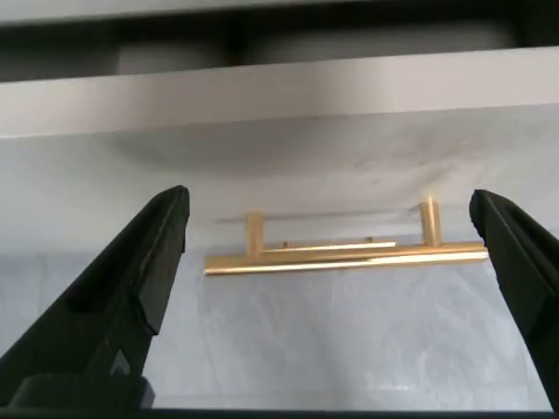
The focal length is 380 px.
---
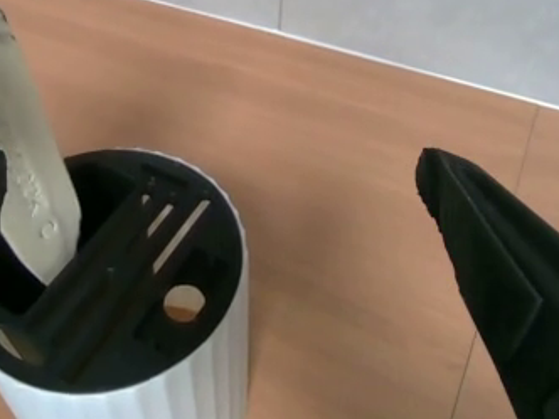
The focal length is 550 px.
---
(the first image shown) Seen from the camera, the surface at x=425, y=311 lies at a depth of 618 mm.
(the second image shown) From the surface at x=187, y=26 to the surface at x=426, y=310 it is 487 mm.
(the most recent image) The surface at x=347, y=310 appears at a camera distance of 489 mm.
